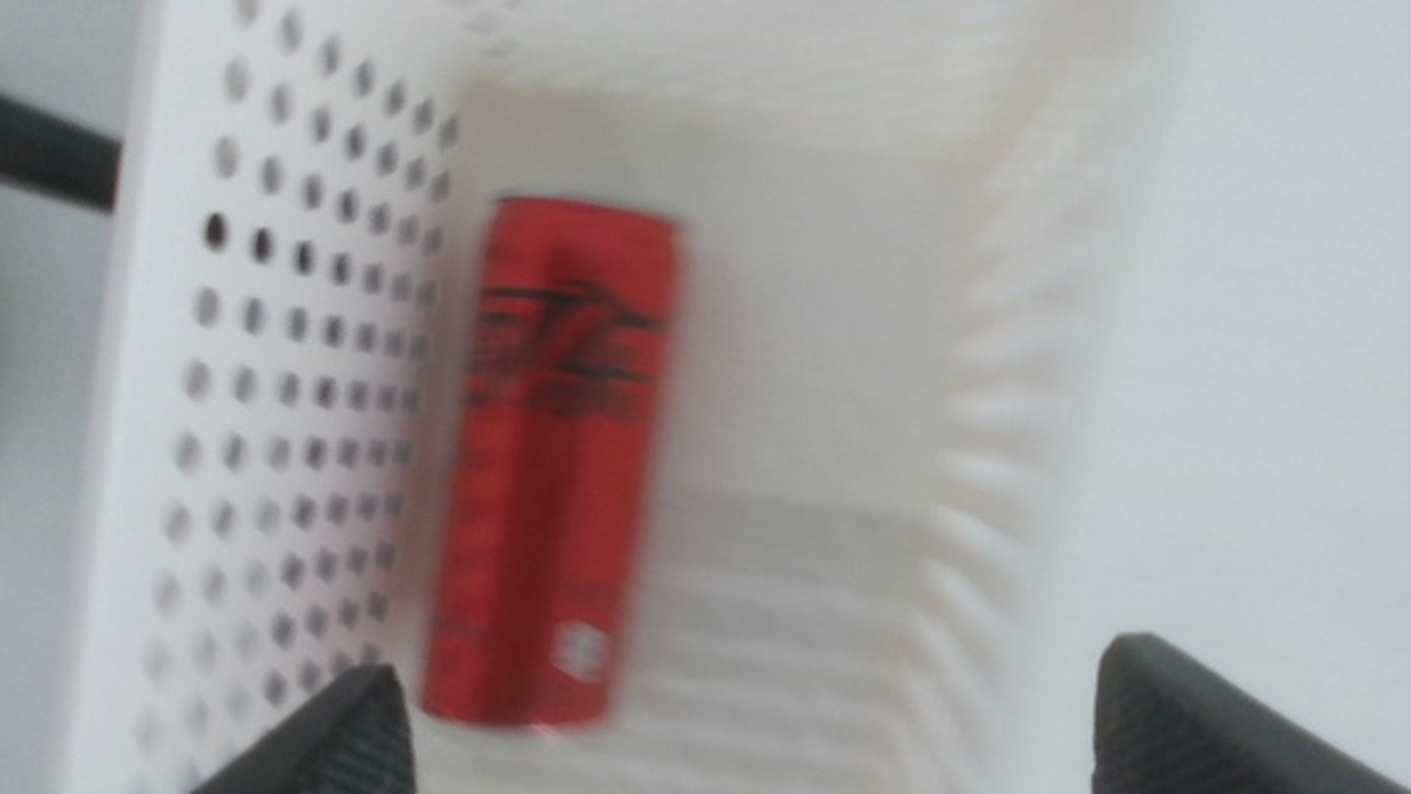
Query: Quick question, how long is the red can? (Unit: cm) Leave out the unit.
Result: 12.6
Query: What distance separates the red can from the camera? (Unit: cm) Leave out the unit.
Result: 26.9
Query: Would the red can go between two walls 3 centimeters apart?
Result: No.
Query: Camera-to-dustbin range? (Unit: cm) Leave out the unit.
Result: 23.2
